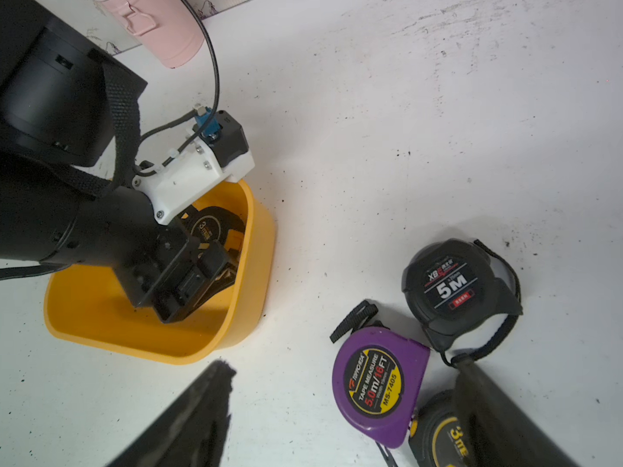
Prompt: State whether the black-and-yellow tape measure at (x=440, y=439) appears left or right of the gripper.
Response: right

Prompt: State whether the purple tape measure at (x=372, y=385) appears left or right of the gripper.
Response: right

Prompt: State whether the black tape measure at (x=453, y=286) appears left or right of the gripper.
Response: right

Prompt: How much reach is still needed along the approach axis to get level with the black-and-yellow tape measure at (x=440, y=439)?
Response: approx. 4.8 cm

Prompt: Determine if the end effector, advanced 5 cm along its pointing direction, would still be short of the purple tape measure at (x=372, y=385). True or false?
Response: true

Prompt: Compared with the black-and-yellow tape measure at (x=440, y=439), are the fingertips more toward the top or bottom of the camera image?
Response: top

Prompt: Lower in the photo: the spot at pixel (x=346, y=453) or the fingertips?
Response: the spot at pixel (x=346, y=453)

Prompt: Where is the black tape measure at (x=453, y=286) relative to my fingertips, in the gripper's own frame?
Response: right by 8.5 cm, down by 5.4 cm, forward by 10.8 cm

